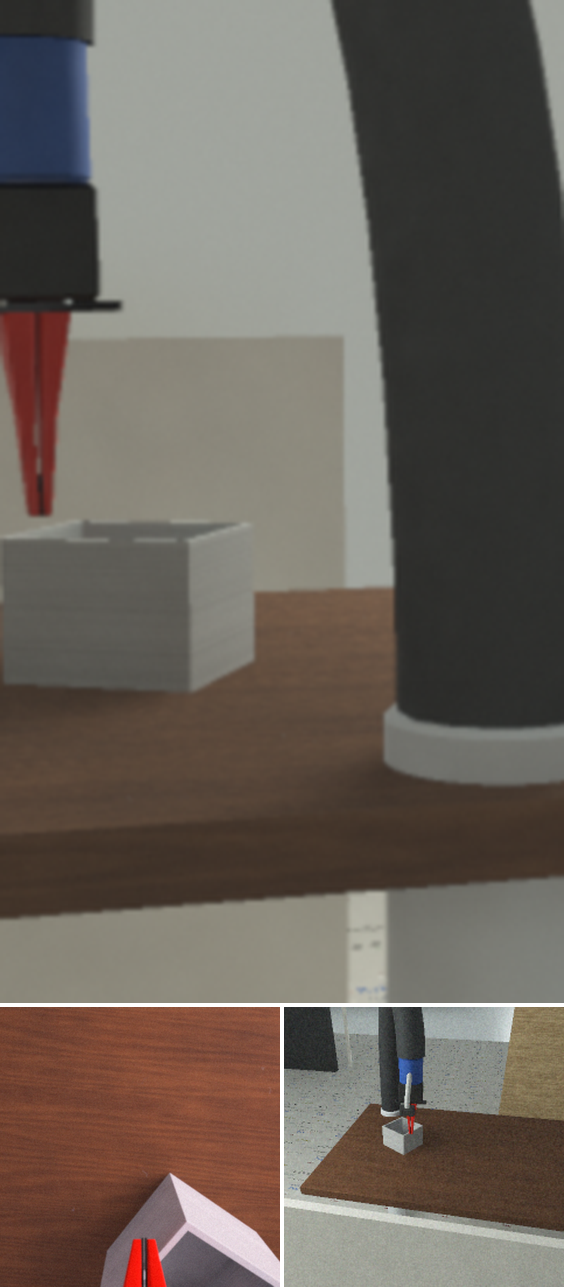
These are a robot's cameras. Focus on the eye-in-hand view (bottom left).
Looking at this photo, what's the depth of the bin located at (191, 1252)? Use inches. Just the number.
8.5

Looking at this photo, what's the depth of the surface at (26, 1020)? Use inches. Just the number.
6.6

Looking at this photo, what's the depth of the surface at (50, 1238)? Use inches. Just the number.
8.5

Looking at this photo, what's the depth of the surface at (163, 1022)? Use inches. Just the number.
6.7

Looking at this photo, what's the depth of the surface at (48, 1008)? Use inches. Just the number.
6.5

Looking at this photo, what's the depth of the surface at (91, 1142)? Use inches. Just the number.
7.6

